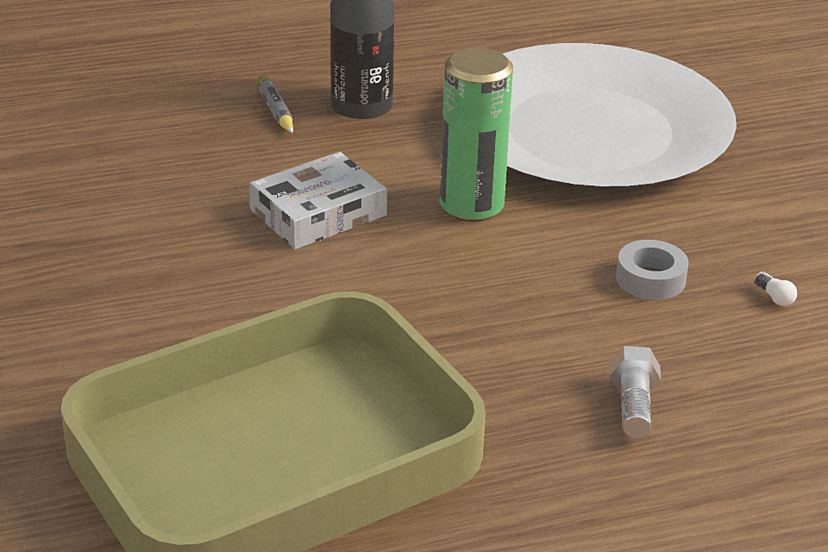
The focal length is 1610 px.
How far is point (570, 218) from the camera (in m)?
1.313
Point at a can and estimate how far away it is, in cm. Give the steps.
Position in the image: (475, 133)
Opposite edges: (472, 221), (479, 48)
Span in pixels = sqrt((479 - 472)**2 + (221 - 48)**2) = 173 px
True span ~ 14.0 cm
Distance = focal length * true span / span in pixels = 1610 * 14.0 / 173 = 130.3 cm
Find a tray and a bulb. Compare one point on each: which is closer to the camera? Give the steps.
Tray: at (273, 430), depth ~ 108.8 cm
Bulb: at (777, 289), depth ~ 121.2 cm
Compare the depths: 108.8 < 121.2
Answer: tray
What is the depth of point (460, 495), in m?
1.045
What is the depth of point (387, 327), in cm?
114.4
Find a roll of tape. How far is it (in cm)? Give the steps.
Position in the image: (651, 279)
Opposite edges: (618, 264), (686, 274)
Span in pixels = sqrt((686 - 618)**2 + (274 - 264)**2) = 69 px
True span ~ 5.2 cm
Distance = focal length * true span / span in pixels = 1610 * 5.2 / 69 = 121.3 cm
